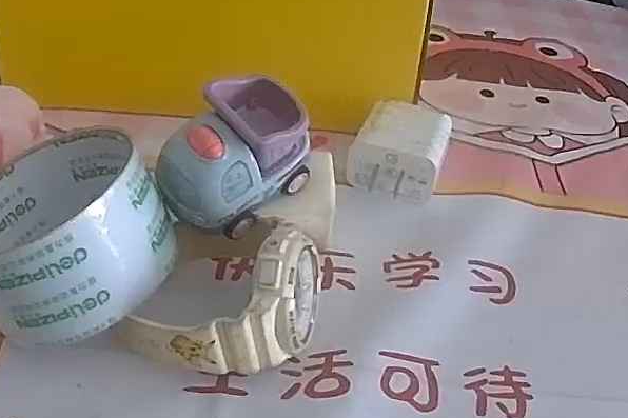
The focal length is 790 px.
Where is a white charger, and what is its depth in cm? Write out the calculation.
Position in the image: (398, 150)
Edges: (355, 137), (443, 159)
Size in the image = √((443 - 355)² + (159 - 137)²) = 91 px
Real size ≈ 4.3 cm
Depth = focal length · real size / size in the image = 790 · 4.3 / 91 = 37.3 cm
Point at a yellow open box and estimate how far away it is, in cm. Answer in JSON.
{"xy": [210, 6], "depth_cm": 37.5}
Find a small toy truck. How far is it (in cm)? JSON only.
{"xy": [232, 156], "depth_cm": 28.0}
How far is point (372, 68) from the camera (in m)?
0.39
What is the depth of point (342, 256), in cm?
34.7
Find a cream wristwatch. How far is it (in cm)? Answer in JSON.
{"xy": [254, 311], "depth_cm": 27.0}
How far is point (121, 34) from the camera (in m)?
0.39
